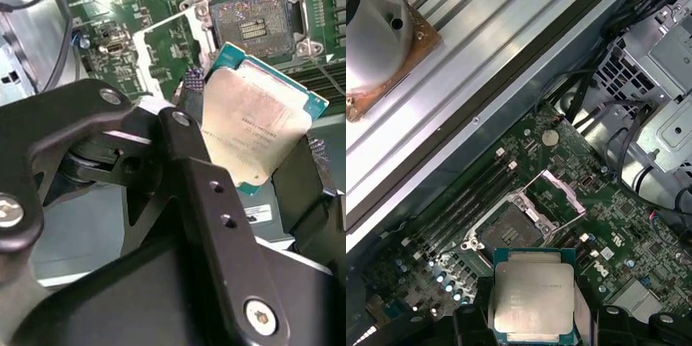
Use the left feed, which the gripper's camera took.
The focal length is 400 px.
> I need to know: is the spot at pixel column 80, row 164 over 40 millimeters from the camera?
yes
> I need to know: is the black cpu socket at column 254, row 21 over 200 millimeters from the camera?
yes
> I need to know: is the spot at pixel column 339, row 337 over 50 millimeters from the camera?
yes
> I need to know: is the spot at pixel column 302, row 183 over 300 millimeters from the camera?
no
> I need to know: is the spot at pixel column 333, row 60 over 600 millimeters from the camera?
no
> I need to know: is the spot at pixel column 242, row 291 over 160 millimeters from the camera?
no
